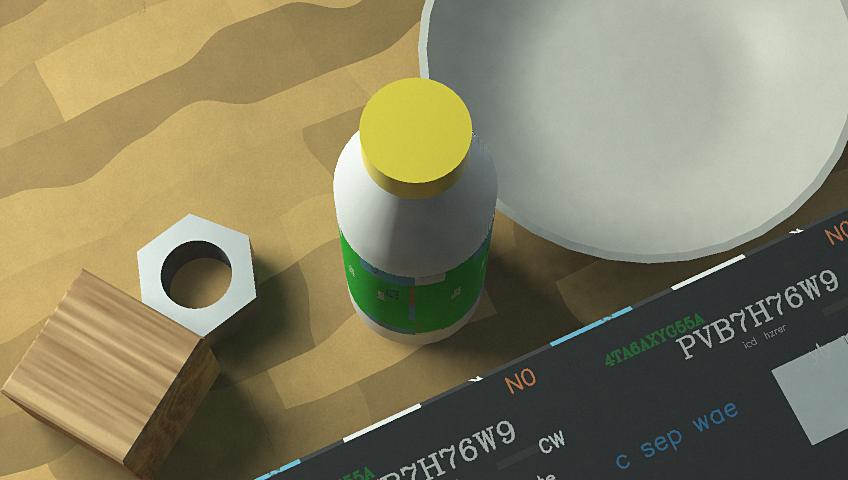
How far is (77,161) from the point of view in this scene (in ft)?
1.79

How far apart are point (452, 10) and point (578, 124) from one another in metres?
0.06

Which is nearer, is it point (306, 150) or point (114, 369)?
point (114, 369)

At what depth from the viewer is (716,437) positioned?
0.22m

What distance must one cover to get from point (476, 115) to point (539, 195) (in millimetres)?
37

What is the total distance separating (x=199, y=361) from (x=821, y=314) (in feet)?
0.95

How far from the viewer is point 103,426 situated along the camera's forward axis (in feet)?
1.54

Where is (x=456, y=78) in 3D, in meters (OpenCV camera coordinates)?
(0.012, -0.058, 0.534)

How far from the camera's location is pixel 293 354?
1.717 feet

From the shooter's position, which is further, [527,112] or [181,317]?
[527,112]

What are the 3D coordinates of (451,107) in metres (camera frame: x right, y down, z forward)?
(0.007, -0.035, 0.399)

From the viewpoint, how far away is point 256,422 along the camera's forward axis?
1.693 ft

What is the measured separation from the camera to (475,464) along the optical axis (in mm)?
222

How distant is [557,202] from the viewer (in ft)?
1.73

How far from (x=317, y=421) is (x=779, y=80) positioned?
0.678ft

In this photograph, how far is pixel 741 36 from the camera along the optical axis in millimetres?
554
